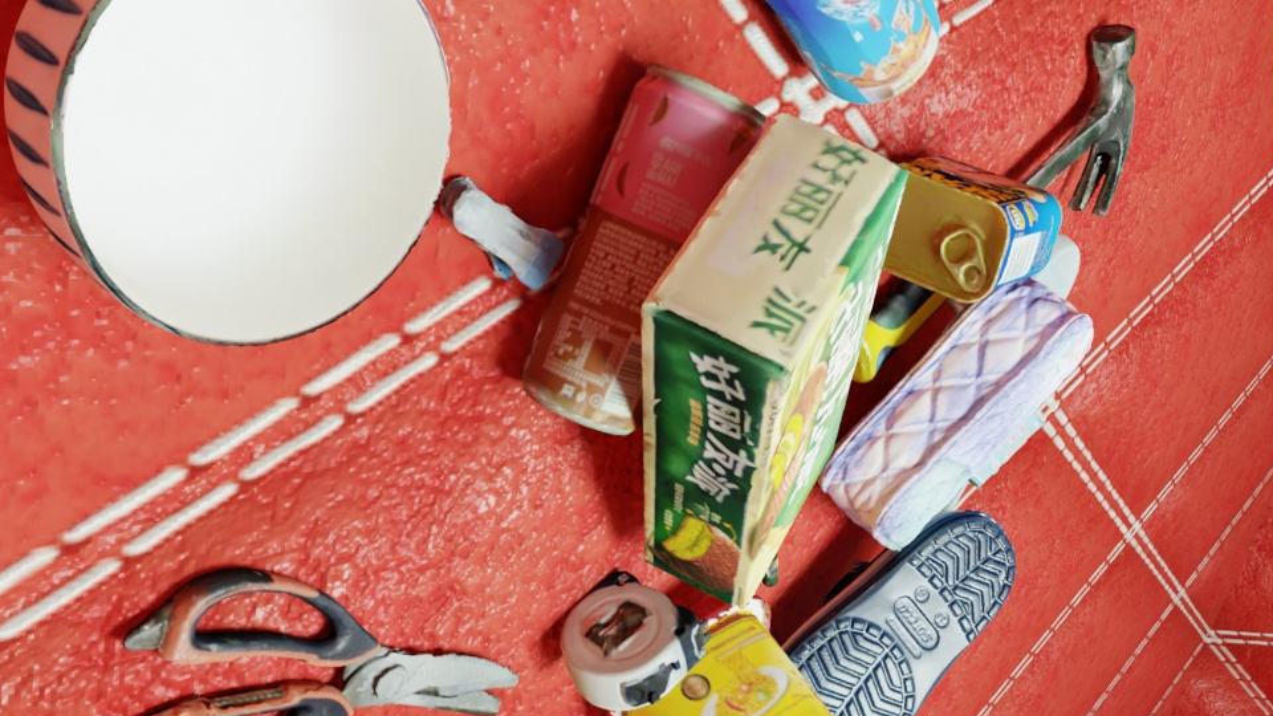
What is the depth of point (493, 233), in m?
0.46
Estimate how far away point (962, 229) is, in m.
0.66
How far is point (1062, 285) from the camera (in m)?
0.86
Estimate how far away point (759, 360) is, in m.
0.53
